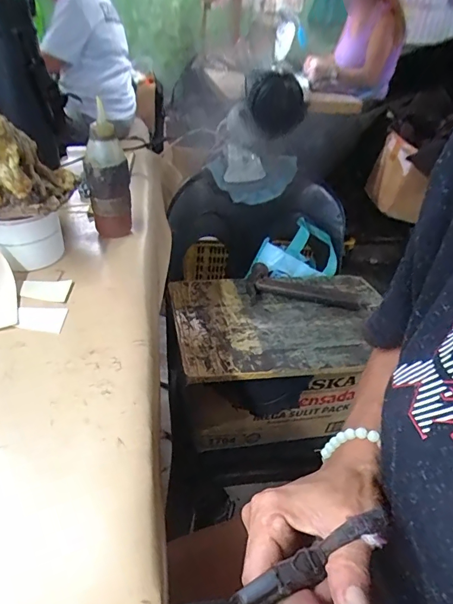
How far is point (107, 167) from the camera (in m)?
0.469
